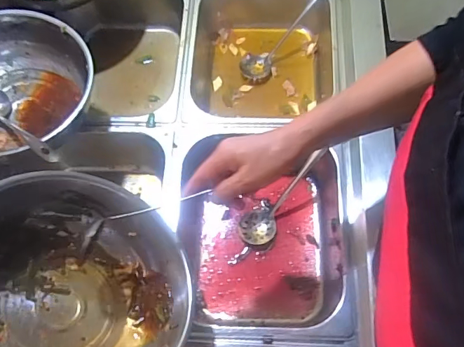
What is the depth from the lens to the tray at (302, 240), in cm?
67.3
